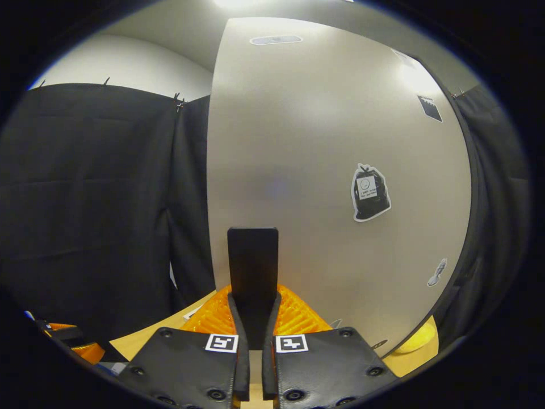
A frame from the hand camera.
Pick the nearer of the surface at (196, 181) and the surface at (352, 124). The surface at (352, 124).
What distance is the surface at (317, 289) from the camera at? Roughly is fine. 138 mm.
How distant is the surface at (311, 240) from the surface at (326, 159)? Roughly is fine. 73 mm.
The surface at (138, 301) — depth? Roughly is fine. 812 mm.
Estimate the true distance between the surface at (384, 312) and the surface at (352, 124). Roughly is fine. 214 mm.
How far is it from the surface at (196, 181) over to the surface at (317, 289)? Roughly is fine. 1052 mm.
